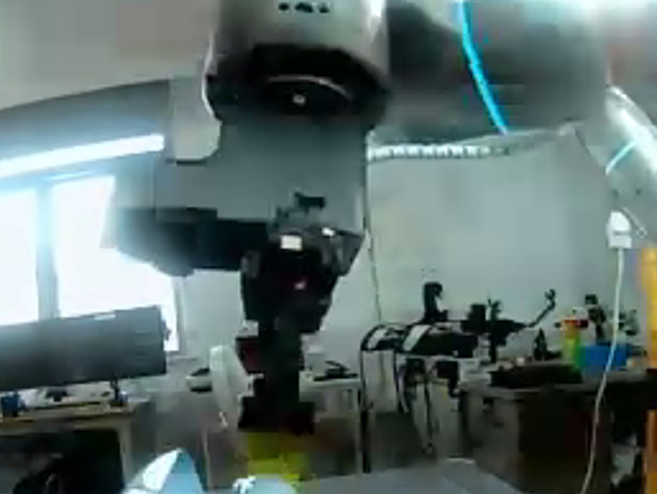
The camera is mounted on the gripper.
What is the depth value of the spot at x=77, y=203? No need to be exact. 2.8 meters
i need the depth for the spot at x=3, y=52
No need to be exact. 2.2 meters
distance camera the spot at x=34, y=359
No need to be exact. 2.2 meters
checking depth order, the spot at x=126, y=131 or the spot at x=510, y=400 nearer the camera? the spot at x=510, y=400
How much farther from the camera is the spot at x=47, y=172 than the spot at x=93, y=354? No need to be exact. 0.5 meters
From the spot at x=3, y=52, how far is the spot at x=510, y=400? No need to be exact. 2.7 meters
